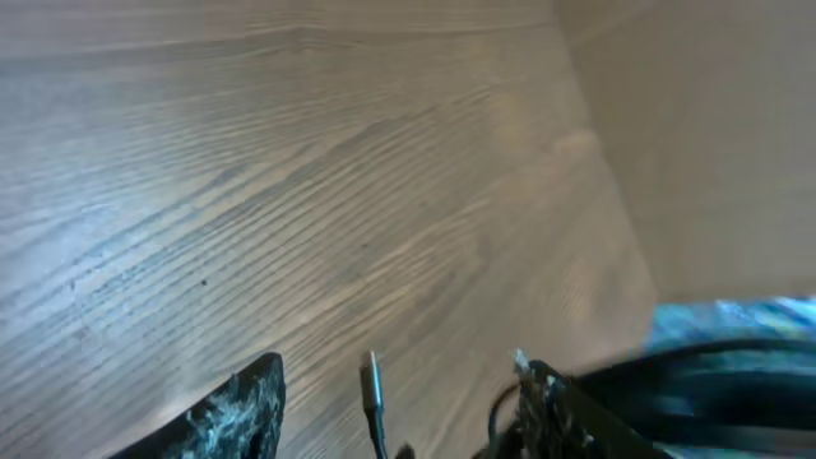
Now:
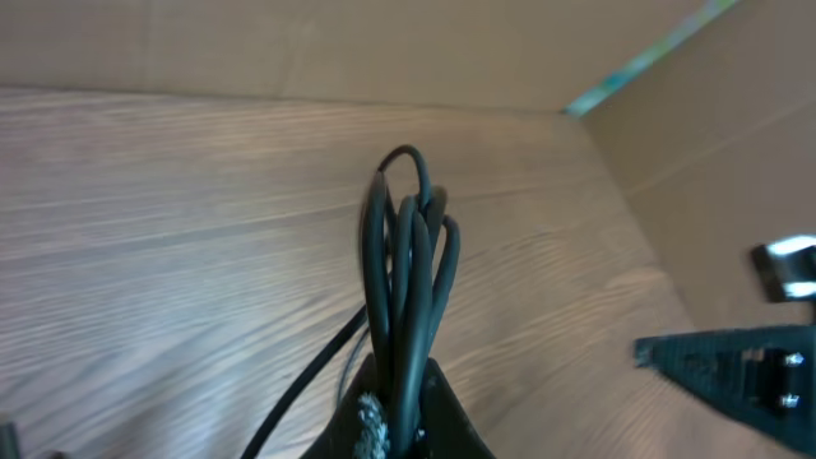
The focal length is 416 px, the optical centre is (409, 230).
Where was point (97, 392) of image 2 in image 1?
out of view
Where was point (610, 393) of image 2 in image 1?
[554, 257]
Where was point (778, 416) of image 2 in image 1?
moved
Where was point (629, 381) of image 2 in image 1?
[569, 244]
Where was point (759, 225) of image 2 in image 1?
[697, 82]
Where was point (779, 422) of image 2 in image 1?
moved
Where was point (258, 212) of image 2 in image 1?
[111, 33]
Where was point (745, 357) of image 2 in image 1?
moved
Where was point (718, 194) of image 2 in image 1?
[665, 47]
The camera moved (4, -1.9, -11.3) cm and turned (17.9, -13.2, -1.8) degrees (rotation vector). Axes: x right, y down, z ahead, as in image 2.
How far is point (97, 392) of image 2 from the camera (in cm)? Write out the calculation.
Match in image 1: out of view, so can't triangulate
Depth ≈ 31.0 cm
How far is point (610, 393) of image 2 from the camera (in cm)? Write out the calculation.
Match in image 1: (554, 257)
Lens distortion: small
Corrected for the turn = (554, 257) rotated by (-17.9, 13.2, 1.8) degrees = (688, 415)
Shift in x = 688 - 610 = 78 px
Pixels from centre = 688 - 409 = 279 px
Depth = (focal length · move right - pixels from centre · move ahead) / shift = (416 · 4 - 279 · (-11.3)) / 78 = (1664 - (-3152.7)) / 78 = 4816.7 / 78 = 61.8 cm
